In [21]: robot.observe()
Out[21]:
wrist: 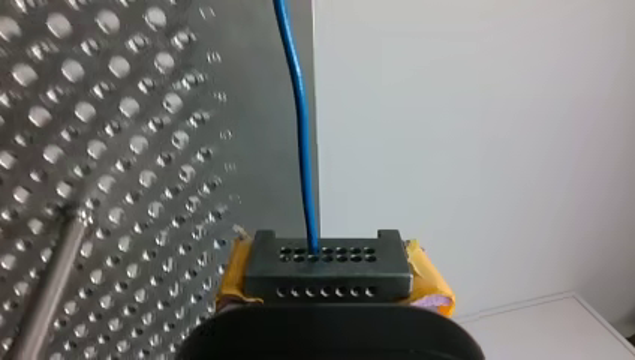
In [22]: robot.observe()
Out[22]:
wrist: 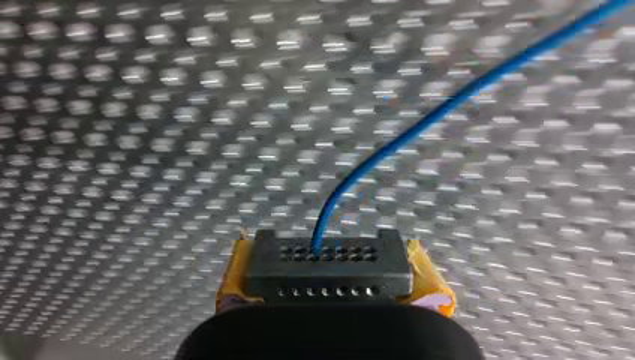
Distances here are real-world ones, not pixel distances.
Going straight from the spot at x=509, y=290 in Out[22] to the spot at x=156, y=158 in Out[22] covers 21.6 centimeters.
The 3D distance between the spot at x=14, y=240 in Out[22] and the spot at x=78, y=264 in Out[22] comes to 5.0 centimeters.
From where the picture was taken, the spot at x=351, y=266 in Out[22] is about 11.1 centimeters away.
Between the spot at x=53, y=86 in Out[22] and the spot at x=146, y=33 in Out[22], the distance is 6.8 centimeters.
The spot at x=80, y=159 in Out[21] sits 22.6 centimeters from the camera.
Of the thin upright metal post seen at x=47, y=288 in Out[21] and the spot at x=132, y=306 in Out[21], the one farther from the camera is the spot at x=132, y=306 in Out[21].
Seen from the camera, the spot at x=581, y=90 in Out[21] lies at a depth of 111.5 centimeters.
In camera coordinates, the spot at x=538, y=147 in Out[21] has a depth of 116.6 centimeters.
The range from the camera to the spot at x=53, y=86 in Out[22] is 23.2 centimeters.
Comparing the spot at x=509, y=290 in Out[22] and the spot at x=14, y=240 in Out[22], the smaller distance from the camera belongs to the spot at x=509, y=290 in Out[22].
